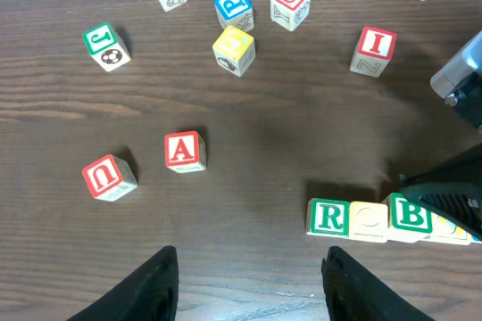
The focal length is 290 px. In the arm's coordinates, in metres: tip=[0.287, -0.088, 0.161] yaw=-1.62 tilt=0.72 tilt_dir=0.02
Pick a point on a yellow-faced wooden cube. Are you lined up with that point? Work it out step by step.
Yellow-faced wooden cube: pixel (368, 213)
Where the gripper would land if it went straight down: (258, 246)
Error right in the image ≈ 0.089 m
Error up in the image ≈ 0.027 m
Image right, in the arm's axes = (cos(yaw), sin(yaw)) = (cos(-1.62), sin(-1.62)) = (-0.049, -0.999)
Image up, in the arm's axes = (-sin(yaw), cos(yaw)) = (0.999, -0.049)
Move = error right * image right + error up * image up = 0.089 * (-0.049, -0.999) + 0.027 * (0.999, -0.049) = (0.023, -0.090) m
New position = tip + move = (0.287, -0.088) + (0.023, -0.090) = (0.310, -0.178) m
Length of the move = sqrt(0.023^2 + (-0.090)^2) = 0.093 m
Lined up (within 0.02 m)? 0.093 >= 0.02, so no
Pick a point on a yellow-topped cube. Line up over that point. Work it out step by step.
Yellow-topped cube: pixel (233, 47)
Where the gripper would land if it went straight down: (258, 246)
Error right in the image ≈ -0.023 m
Error up in the image ≈ 0.182 m
Image right, in the arm's axes = (cos(yaw), sin(yaw)) = (cos(-1.62), sin(-1.62)) = (-0.049, -0.999)
Image up, in the arm's axes = (-sin(yaw), cos(yaw)) = (0.999, -0.049)
Move = error right * image right + error up * image up = -0.023 * (-0.049, -0.999) + 0.182 * (0.999, -0.049) = (0.183, 0.014) m
New position = tip + move = (0.287, -0.088) + (0.183, 0.014) = (0.470, -0.074) m
Length of the move = sqrt(0.183^2 + 0.014^2) = 0.184 m
Lined up before moving (within 0.02 m)? 0.184 >= 0.02, so no
